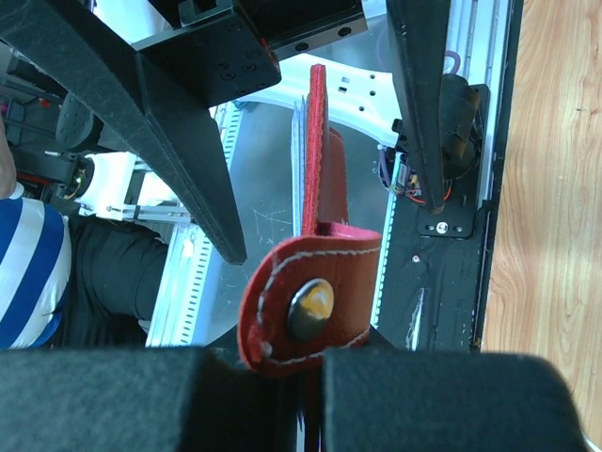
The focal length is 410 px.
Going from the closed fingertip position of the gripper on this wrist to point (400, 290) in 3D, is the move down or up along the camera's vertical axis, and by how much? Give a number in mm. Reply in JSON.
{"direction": "down", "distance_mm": 62}

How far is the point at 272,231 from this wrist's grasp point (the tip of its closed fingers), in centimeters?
51.2

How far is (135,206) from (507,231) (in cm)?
72.8

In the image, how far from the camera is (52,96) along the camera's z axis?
132.51 inches

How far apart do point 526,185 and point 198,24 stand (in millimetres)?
415

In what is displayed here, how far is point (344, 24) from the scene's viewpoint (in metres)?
0.17

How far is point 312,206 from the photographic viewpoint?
98 millimetres

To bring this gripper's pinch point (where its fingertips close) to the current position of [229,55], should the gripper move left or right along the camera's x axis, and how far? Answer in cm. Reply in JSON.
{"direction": "left", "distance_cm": 3.3}

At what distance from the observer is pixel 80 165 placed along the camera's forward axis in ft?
2.92

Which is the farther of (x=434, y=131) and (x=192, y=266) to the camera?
(x=192, y=266)

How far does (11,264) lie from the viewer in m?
0.86

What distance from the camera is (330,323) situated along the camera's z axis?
0.07 m

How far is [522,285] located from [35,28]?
452mm

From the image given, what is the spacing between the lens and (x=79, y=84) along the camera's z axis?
0.420 ft

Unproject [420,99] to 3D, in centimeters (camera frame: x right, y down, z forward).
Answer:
(3.9, -4.1, 12.8)

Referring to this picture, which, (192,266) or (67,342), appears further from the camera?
(67,342)

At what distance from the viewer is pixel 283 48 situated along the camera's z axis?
17.3 centimetres

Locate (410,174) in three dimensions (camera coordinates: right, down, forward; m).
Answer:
(0.149, -0.069, 0.538)

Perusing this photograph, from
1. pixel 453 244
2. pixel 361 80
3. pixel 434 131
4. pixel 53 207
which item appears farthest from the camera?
pixel 53 207

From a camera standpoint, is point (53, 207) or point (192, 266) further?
point (53, 207)

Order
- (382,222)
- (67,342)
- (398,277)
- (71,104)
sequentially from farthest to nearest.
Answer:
(71,104) → (67,342) → (382,222) → (398,277)

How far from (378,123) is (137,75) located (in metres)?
0.29

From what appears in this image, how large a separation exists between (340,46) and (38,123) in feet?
11.66

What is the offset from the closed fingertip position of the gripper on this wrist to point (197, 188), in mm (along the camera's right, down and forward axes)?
(-43, -32, 3)

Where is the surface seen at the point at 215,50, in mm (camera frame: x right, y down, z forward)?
(-33, -68, 158)

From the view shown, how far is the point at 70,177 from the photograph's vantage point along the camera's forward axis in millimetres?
875

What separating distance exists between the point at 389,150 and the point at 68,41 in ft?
1.59
